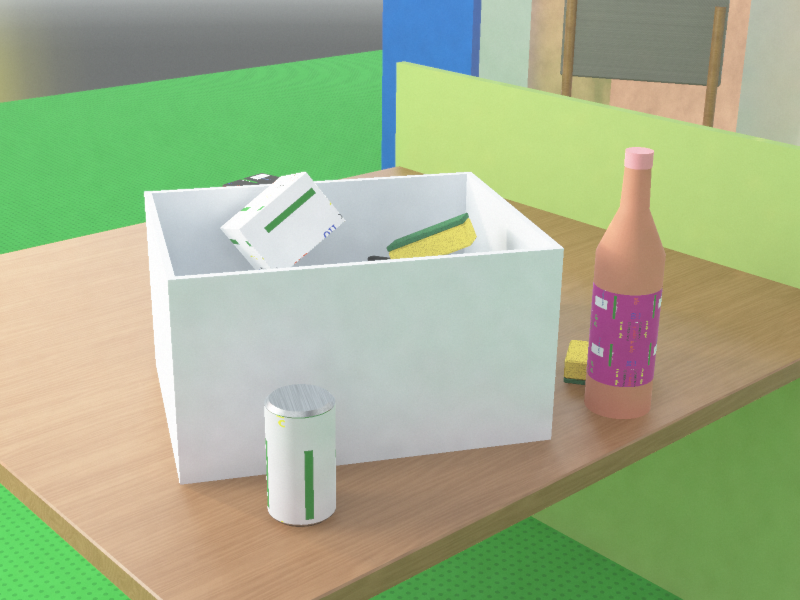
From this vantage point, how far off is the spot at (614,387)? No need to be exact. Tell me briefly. 1.3 m.
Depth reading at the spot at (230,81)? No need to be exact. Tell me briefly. 6.2 m or so.
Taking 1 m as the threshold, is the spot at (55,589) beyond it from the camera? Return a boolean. True
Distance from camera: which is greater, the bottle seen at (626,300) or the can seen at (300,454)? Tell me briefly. I'd go with the bottle.
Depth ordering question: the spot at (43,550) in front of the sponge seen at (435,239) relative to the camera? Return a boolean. False
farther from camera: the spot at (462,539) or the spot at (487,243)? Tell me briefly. My answer is the spot at (487,243).
